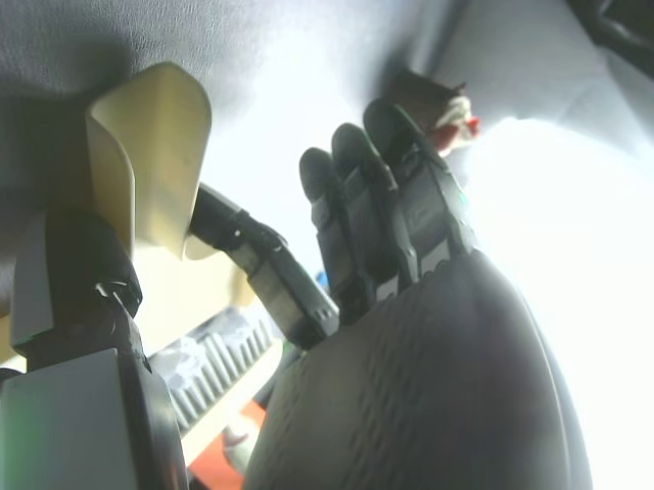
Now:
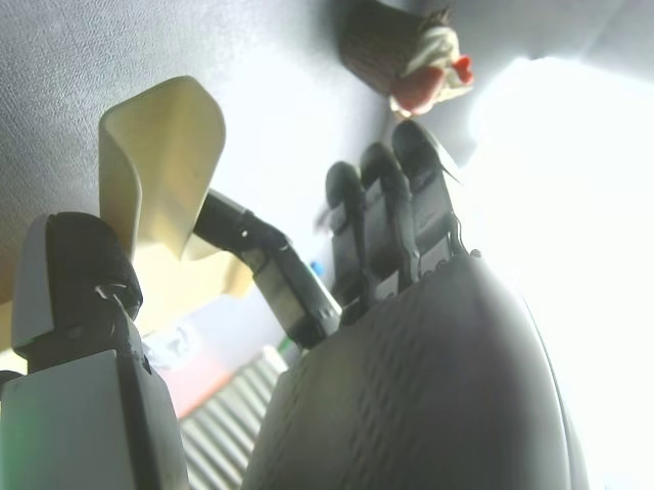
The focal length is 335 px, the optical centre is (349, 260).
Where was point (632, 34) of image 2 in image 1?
[592, 109]
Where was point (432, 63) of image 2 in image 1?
[453, 122]
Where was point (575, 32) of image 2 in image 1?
[552, 103]
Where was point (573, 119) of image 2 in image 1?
[548, 165]
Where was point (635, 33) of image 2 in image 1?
[594, 108]
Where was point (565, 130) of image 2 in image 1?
[541, 172]
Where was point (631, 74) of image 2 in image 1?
[590, 136]
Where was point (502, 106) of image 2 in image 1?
[493, 151]
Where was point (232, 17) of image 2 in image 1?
[330, 87]
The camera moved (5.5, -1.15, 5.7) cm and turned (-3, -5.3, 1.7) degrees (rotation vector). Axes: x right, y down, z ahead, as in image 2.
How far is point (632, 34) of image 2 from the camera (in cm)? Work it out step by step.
Same point in image 1: (592, 109)
Lens distortion: too large to triangulate
Estimated depth ≈ 19.8 cm
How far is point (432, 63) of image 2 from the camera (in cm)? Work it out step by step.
Same point in image 1: (453, 122)
Lens distortion: small
Without the rotation = (453, 122) rotated by (3, 5.3, -1.7) degrees = (486, 92)
Parallax in x = 486 − 432 = 54 px
Pixels from centre = 486 − 349 = 137 px
Depth = (focal length × move right − pixels from centre × move ahead) ÷ parallax = (335 × 5.5 − 137 × 5.7) ÷ 54 = (1842.5 − 780.9) ÷ 54 = 1061.6 ÷ 54 = 19.7 cm
